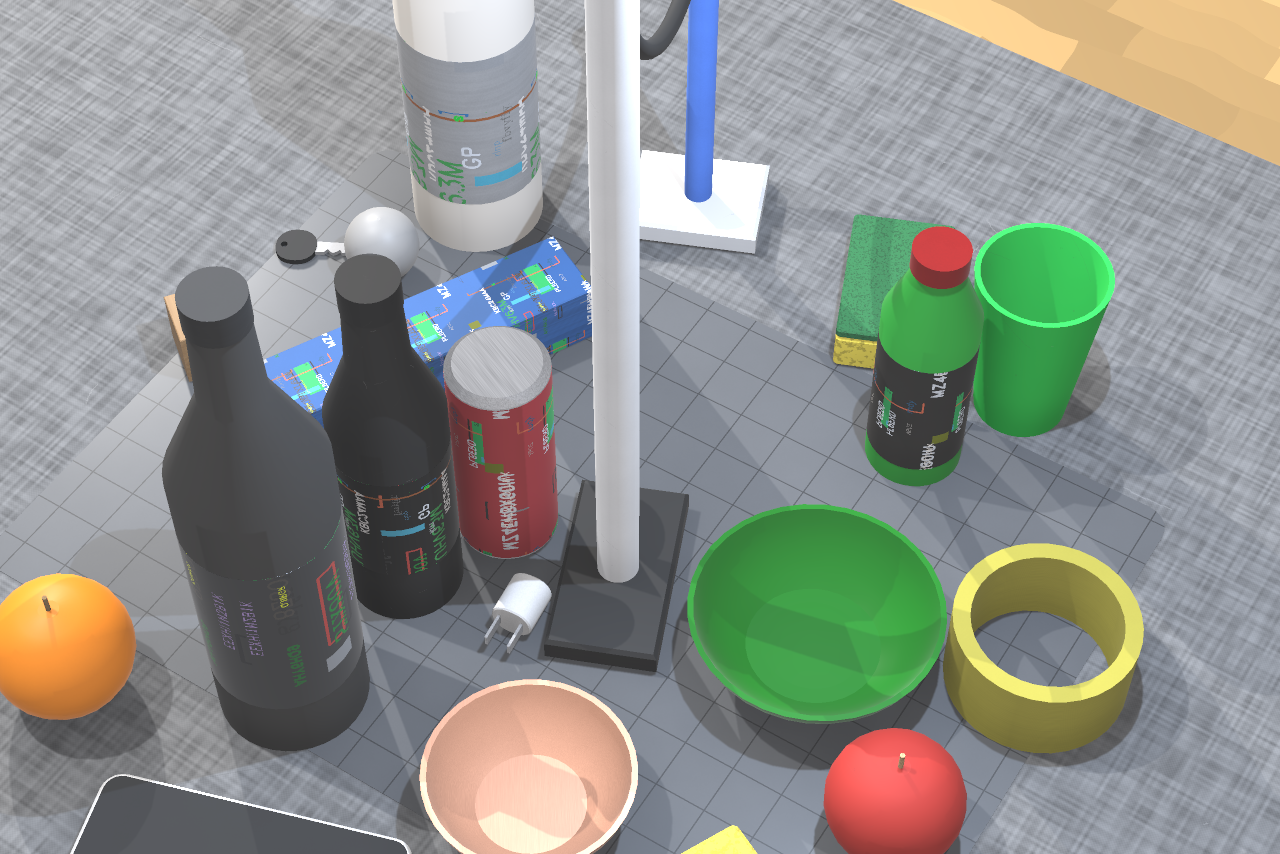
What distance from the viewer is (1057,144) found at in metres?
1.453

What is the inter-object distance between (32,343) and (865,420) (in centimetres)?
46.9

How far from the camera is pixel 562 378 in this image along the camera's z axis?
52.75 inches

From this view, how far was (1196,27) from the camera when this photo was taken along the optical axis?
241.8 centimetres

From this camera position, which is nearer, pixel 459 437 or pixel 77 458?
pixel 459 437

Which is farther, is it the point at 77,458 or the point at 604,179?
the point at 77,458

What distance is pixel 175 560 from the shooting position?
1.264 meters

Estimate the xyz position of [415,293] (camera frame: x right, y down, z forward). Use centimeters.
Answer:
(-12.9, -7.6, 137.8)

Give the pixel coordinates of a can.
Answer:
(502, 440)

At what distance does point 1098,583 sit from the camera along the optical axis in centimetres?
120.2

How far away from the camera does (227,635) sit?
111.8 cm

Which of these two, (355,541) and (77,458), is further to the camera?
(77,458)

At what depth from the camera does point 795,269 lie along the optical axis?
4.562 ft

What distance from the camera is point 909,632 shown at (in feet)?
3.999

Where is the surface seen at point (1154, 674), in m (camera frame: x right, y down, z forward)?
(0.261, 0.126, 1.222)

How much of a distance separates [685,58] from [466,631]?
44.1 cm

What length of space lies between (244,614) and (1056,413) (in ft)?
1.527

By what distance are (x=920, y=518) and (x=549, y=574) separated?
20.0 cm
